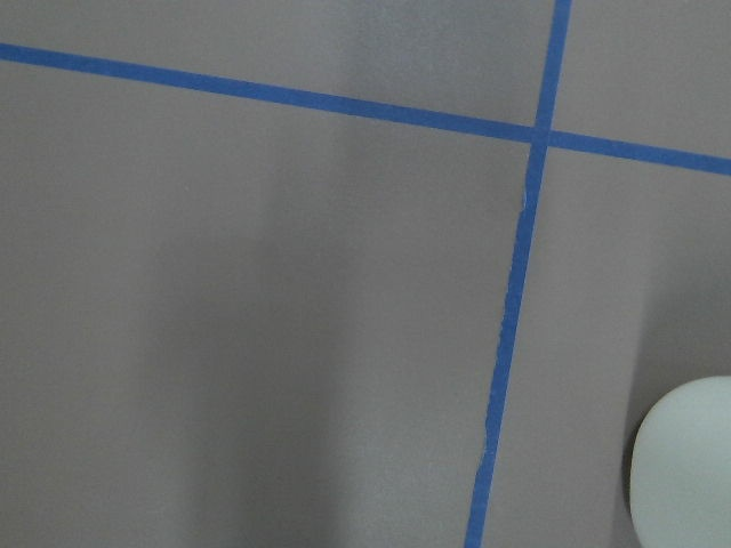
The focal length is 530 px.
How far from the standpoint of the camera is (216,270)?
326 millimetres

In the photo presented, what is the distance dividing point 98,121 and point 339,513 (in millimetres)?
285

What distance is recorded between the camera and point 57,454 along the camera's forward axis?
0.33 metres

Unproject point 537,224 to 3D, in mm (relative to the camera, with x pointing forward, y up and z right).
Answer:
(324, 29, 105)

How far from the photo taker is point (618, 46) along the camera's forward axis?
323mm

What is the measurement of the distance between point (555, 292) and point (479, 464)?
4.56 inches

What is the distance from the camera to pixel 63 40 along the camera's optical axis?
1.069 feet

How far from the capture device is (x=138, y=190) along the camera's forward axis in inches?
12.84

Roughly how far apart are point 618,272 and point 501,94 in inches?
5.14

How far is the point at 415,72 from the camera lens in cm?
32.4

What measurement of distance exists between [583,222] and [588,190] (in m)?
0.02

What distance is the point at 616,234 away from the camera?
324 mm

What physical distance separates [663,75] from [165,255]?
325 millimetres

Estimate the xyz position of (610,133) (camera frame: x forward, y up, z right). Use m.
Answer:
(0.324, 0.085, 0.149)

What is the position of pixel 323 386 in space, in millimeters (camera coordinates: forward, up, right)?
(326, -71, -27)

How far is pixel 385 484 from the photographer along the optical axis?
1.071 feet

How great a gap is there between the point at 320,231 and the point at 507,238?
115 millimetres

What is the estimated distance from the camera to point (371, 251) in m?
0.33
